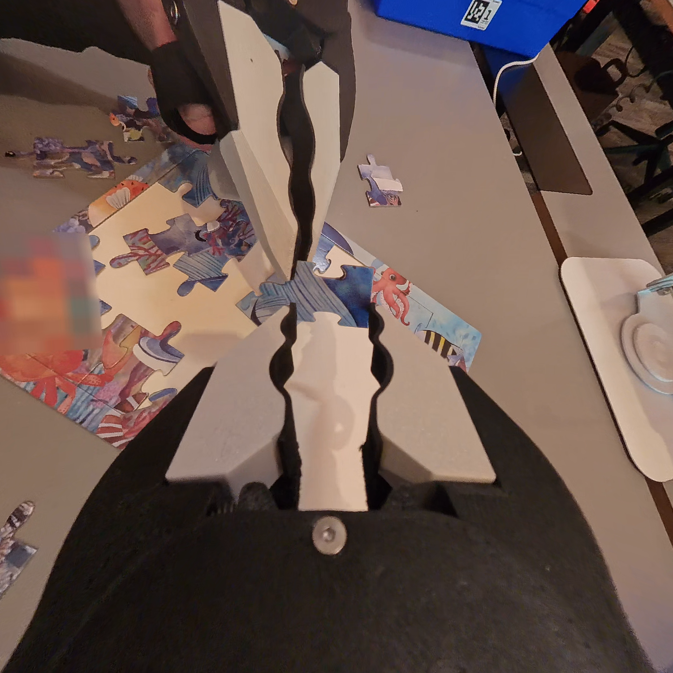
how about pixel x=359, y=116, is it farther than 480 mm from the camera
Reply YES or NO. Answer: NO
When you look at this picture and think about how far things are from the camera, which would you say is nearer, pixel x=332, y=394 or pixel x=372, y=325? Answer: pixel x=372, y=325
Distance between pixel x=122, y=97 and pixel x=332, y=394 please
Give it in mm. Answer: 291
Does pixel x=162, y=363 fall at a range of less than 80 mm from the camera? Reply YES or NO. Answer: NO
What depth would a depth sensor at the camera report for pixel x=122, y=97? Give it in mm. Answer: 232
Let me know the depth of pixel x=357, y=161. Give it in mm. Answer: 283
